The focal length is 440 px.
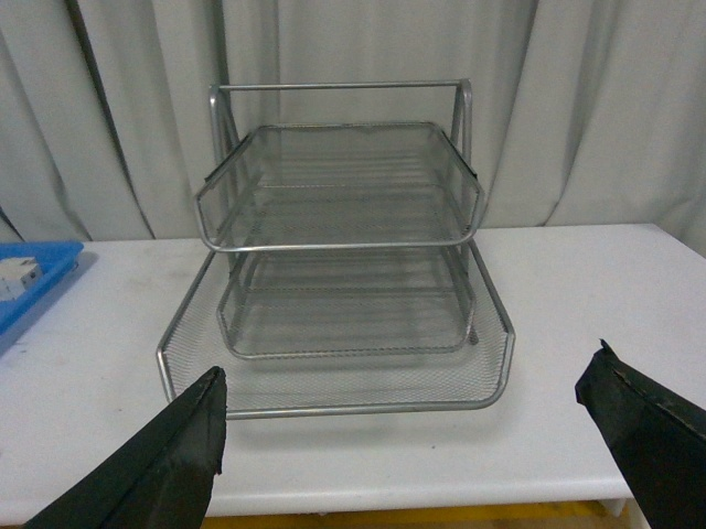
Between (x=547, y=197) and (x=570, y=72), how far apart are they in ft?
0.63

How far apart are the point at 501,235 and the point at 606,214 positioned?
0.17m

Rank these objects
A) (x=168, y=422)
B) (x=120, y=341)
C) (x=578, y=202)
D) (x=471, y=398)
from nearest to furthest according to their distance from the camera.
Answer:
1. (x=168, y=422)
2. (x=471, y=398)
3. (x=120, y=341)
4. (x=578, y=202)

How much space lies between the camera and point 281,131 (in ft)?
2.13

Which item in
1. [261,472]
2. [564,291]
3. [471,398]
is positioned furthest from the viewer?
[564,291]

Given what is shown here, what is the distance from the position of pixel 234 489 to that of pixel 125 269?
17.37 inches

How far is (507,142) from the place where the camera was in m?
0.66

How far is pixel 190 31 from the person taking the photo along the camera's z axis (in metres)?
0.56

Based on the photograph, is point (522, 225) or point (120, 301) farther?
point (522, 225)

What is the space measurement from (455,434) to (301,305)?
10.23 inches

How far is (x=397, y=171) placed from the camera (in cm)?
68.9

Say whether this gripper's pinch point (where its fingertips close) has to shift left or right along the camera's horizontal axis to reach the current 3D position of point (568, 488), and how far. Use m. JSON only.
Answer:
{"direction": "right", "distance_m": 0.168}

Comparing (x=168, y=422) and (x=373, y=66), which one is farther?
(x=373, y=66)

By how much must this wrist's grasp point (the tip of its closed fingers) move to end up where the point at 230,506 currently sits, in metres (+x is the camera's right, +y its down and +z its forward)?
(-0.109, 0.171, 0.255)

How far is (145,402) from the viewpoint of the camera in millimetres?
444

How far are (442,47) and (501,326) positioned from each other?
0.43 meters

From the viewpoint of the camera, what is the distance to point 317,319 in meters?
0.55

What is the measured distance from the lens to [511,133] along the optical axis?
0.65 m

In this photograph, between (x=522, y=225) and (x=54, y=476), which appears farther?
(x=522, y=225)

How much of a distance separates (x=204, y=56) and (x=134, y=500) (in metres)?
0.63

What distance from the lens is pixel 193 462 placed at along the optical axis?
8.1cm

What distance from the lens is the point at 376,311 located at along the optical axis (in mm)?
563

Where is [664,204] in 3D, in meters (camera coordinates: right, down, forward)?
(0.510, -0.107, 0.713)

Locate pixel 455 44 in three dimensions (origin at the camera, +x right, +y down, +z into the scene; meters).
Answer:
(0.137, -0.304, 0.587)

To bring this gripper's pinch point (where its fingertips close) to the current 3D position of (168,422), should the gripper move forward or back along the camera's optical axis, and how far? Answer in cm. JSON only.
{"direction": "back", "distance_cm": 2.2}

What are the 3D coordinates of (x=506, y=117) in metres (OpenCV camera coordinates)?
(0.227, -0.226, 0.646)

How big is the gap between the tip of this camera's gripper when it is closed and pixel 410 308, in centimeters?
47.4
